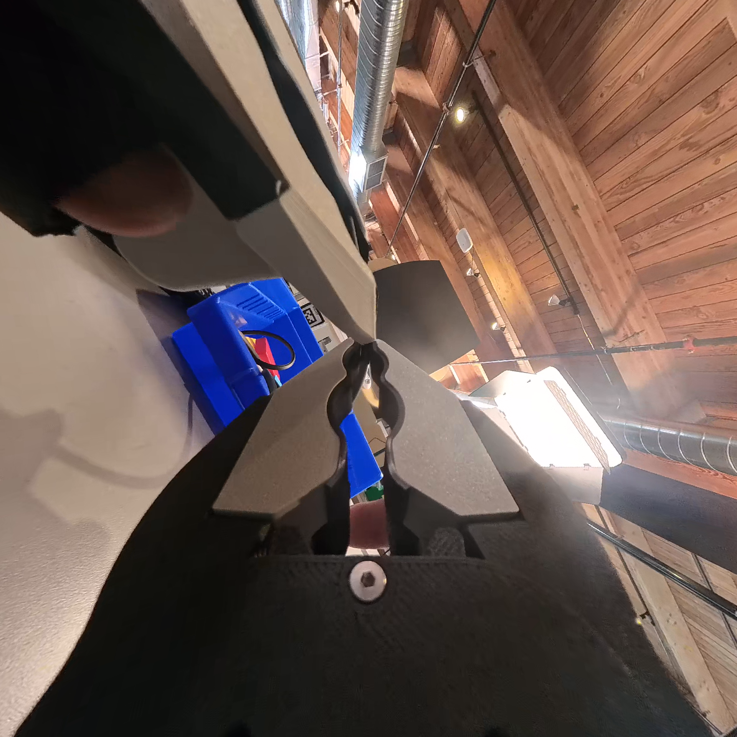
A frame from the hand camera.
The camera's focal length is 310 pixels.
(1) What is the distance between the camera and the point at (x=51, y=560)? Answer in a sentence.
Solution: From where the picture was taken, the point at (x=51, y=560) is about 99 millimetres away.
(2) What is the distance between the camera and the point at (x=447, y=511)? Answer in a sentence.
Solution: From where the picture was taken, the point at (x=447, y=511) is about 65 millimetres away.
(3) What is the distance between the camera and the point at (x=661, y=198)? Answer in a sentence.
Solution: From where the picture was taken, the point at (x=661, y=198) is about 2086 millimetres away.
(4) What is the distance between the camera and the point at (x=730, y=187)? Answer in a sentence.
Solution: From where the picture was taken, the point at (x=730, y=187) is about 1766 millimetres away.
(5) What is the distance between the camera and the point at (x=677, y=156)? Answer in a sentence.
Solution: From where the picture was taken, the point at (x=677, y=156) is about 1913 millimetres away.
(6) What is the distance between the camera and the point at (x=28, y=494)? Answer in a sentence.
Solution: From where the picture was taken, the point at (x=28, y=494) is about 102 millimetres away.
